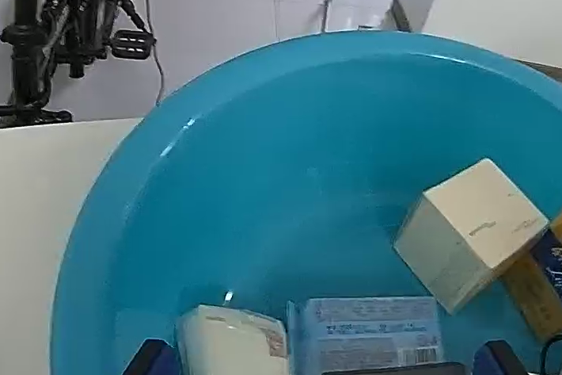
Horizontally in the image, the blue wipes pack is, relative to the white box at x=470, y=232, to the left.
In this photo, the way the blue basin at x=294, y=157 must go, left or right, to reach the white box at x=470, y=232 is right.
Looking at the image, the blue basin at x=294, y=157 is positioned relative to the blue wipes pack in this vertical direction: up.
